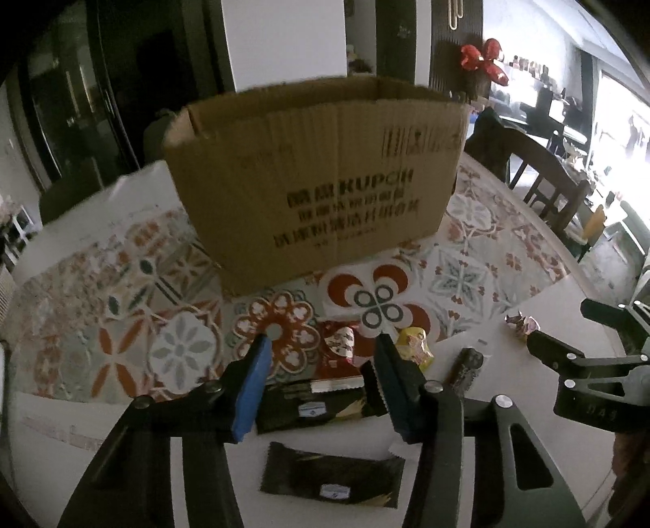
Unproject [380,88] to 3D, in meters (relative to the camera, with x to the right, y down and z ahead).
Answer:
(0.070, -0.227, 0.234)

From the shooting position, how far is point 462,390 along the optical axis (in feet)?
0.468

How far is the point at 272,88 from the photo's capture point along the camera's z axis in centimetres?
20.3

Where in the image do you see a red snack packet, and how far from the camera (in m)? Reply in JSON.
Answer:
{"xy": [341, 358], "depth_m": 0.157}

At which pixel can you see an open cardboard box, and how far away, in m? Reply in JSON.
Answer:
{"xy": [312, 179], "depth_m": 0.154}

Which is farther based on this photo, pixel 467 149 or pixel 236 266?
pixel 467 149

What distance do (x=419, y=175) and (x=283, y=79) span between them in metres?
1.238

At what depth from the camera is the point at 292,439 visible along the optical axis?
14.4 cm

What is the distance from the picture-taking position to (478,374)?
148mm

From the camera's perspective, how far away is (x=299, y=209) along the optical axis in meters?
0.170

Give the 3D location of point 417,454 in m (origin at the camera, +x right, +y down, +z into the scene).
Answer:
(0.063, 0.117, 0.125)

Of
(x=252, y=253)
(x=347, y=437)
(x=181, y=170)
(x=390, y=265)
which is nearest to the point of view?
(x=181, y=170)

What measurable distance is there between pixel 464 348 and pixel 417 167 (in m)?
0.147

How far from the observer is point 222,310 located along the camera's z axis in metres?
0.215

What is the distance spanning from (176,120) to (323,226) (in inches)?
5.86

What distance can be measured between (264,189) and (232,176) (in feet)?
0.074

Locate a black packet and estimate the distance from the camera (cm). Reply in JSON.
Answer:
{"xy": [320, 406], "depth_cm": 15.2}

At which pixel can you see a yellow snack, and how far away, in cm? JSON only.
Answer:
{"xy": [414, 347], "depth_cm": 16.4}

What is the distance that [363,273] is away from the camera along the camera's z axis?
23.1 centimetres

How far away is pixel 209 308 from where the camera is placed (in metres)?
0.217

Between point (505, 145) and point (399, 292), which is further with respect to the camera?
point (505, 145)
